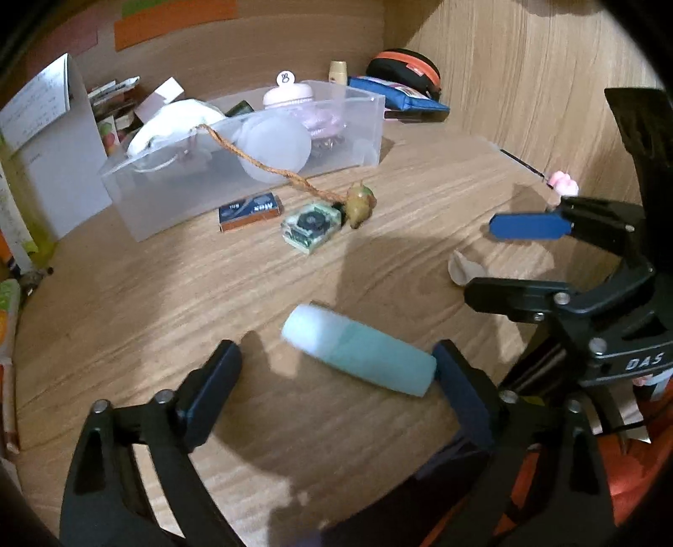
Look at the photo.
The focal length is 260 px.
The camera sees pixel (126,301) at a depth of 0.136m.
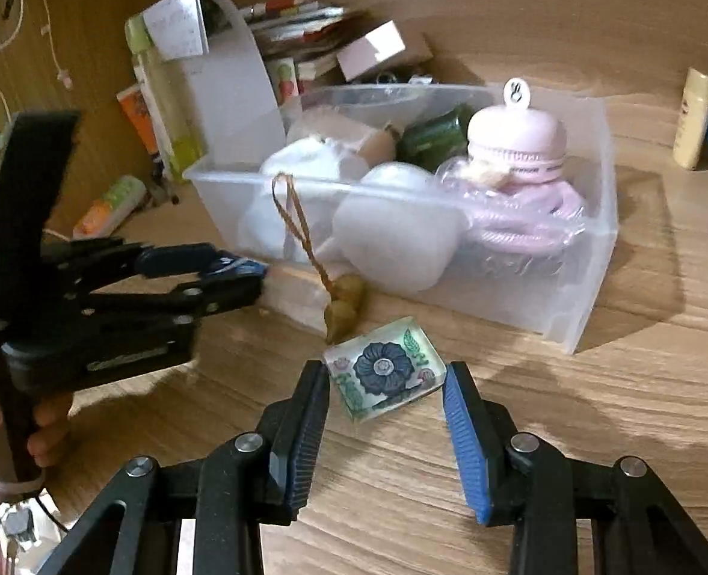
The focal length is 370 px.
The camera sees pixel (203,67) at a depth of 0.325m.
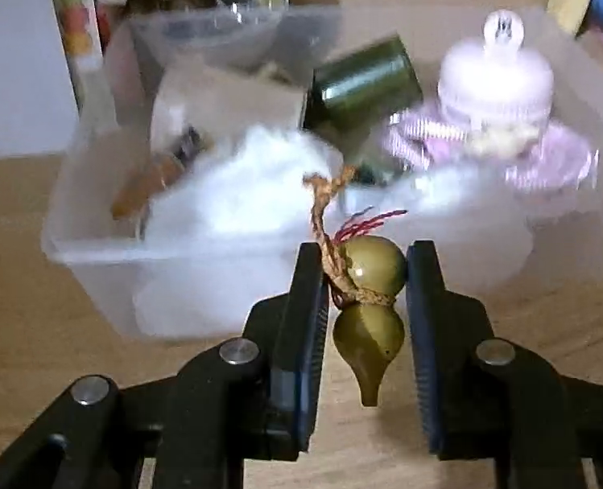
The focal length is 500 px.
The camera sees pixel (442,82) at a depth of 0.231m.
